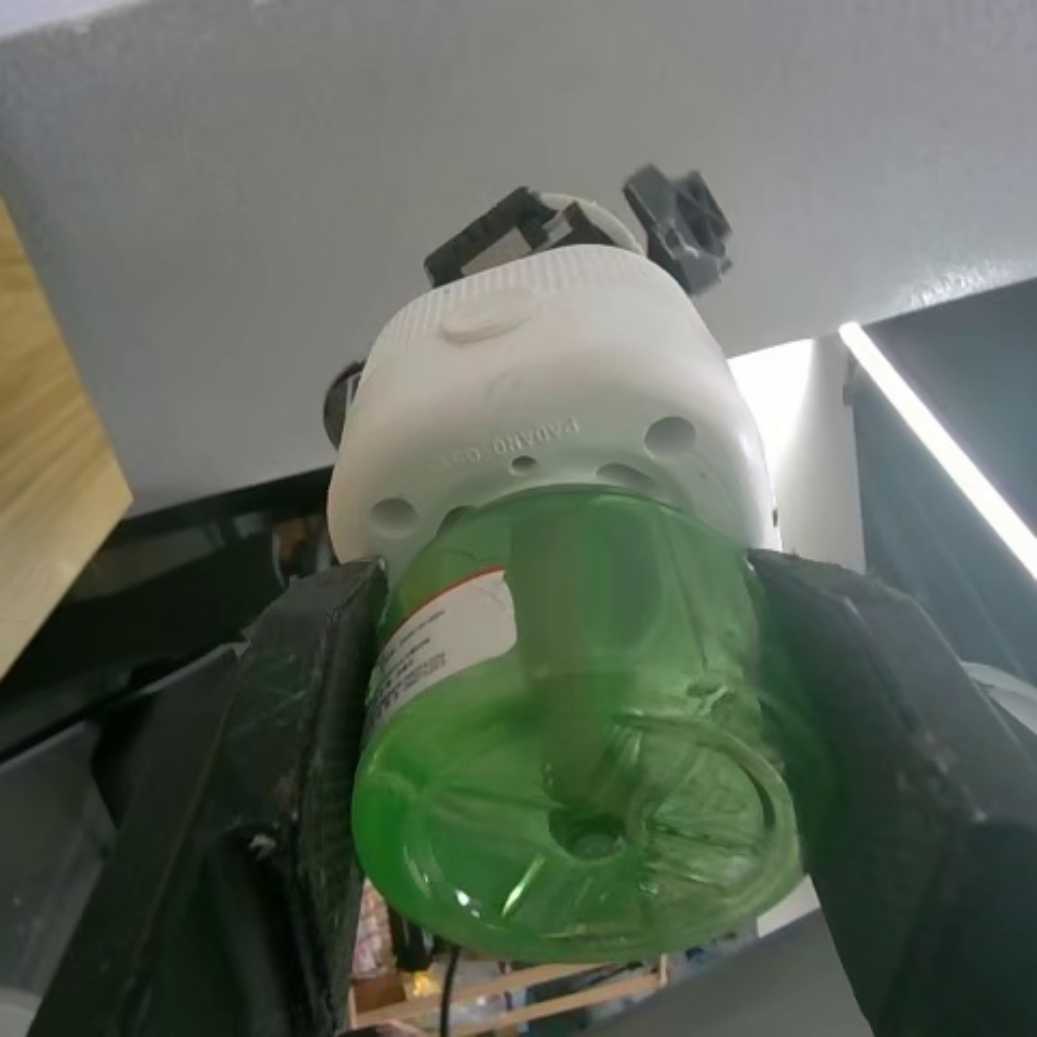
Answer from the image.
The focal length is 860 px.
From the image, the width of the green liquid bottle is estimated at 40 millimetres.
